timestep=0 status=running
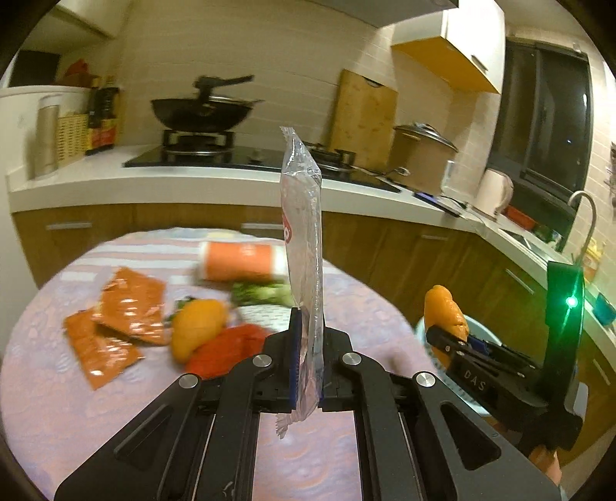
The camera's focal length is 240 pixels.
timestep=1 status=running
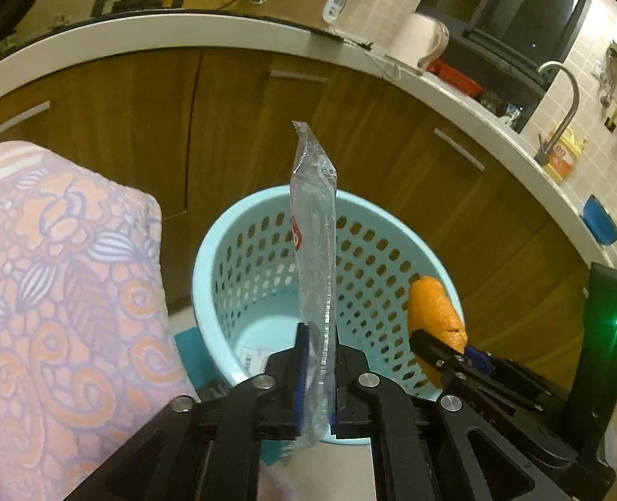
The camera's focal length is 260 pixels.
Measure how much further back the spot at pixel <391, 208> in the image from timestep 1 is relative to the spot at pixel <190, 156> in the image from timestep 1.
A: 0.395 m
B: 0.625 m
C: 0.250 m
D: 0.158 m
C: 0.250 m
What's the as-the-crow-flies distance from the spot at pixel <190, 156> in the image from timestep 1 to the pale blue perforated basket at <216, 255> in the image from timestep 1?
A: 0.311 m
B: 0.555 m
A: 0.311 m
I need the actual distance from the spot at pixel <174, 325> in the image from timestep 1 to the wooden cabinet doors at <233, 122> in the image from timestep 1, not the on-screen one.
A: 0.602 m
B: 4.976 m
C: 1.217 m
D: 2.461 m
A: 0.602 m
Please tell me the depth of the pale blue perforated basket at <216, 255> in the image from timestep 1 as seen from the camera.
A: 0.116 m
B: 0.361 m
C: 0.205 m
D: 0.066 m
C: 0.205 m
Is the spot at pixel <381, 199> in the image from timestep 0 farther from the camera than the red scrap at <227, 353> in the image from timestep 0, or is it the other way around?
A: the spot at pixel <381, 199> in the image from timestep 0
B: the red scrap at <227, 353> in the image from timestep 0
A: the spot at pixel <381, 199> in the image from timestep 0
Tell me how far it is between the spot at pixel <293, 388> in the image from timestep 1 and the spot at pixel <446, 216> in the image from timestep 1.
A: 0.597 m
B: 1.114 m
A: 0.597 m
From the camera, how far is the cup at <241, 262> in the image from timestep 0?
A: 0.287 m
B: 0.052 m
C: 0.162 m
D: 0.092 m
A: 0.287 m
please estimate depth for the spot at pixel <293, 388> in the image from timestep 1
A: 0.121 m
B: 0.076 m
B: 0.076 m
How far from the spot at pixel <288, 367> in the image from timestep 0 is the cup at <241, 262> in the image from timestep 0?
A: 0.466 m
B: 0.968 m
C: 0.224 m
C: 0.224 m
